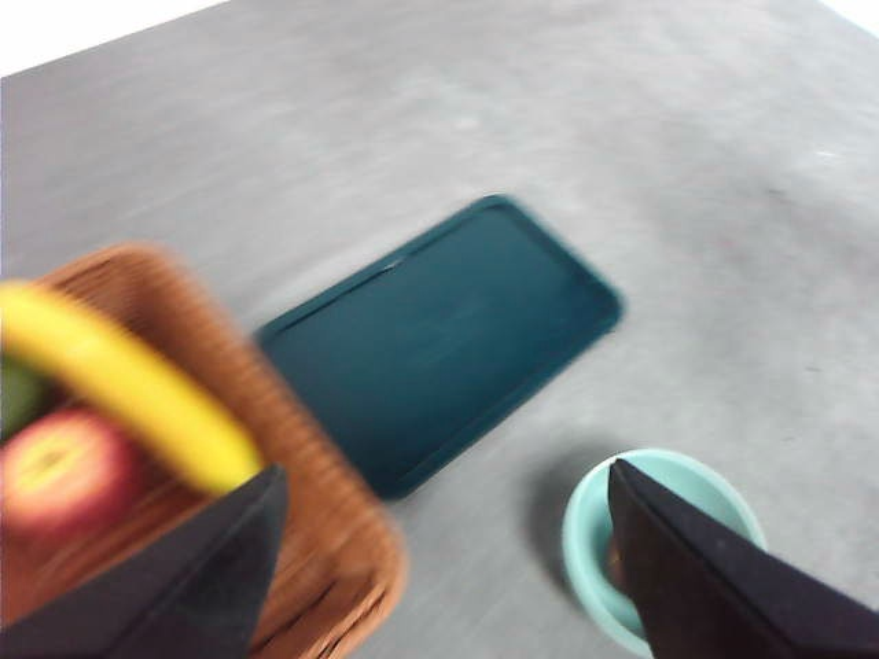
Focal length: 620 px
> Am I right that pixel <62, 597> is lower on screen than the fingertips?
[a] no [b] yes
b
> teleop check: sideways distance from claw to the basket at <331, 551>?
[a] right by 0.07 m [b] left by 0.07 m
b
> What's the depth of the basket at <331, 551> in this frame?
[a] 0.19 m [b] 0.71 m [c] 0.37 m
c
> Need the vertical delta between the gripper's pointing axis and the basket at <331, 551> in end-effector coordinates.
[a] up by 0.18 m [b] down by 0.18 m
b
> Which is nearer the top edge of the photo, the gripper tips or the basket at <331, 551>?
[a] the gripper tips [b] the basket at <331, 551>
a
